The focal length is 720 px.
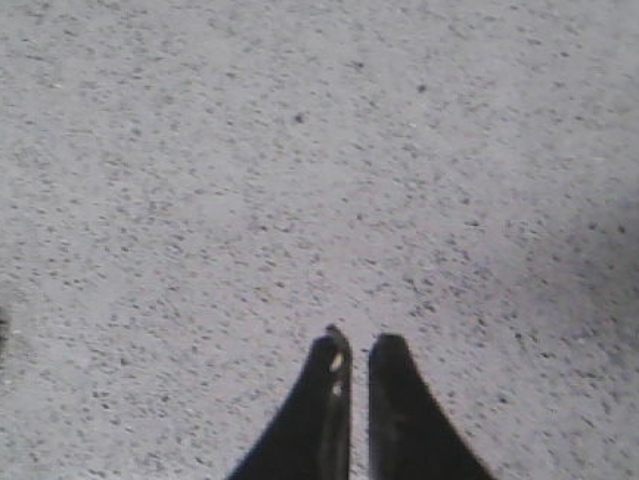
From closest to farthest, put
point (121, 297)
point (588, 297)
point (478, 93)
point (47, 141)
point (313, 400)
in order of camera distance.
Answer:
point (313, 400), point (588, 297), point (478, 93), point (121, 297), point (47, 141)

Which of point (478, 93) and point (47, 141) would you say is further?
point (47, 141)

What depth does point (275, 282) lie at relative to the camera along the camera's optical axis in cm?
33.1

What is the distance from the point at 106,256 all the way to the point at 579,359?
0.722 feet

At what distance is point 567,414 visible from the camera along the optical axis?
11.40 inches

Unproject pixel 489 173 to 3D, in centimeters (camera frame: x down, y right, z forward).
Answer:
(-2.9, 7.5, 31.3)

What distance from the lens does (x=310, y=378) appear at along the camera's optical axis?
0.328ft

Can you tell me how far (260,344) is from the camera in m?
0.328

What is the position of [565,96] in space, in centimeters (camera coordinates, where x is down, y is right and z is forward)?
(-6.3, 10.8, 31.0)

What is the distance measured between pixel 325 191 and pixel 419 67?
2.86 inches

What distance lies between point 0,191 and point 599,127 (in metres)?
0.292

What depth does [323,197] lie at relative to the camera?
0.332 m

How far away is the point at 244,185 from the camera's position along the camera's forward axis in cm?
34.3

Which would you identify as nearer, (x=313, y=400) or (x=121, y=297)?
(x=313, y=400)

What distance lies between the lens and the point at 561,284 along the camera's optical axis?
298 mm

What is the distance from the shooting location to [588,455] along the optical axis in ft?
0.936

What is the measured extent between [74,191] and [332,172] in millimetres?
132

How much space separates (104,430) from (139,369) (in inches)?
1.21

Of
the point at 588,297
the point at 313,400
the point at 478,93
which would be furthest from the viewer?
the point at 478,93

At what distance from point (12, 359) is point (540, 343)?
0.245m

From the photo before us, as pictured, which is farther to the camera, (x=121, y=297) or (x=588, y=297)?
(x=121, y=297)

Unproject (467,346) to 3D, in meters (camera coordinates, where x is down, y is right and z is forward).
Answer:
(0.044, 0.062, 0.304)

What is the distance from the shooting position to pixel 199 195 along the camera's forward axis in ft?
1.142
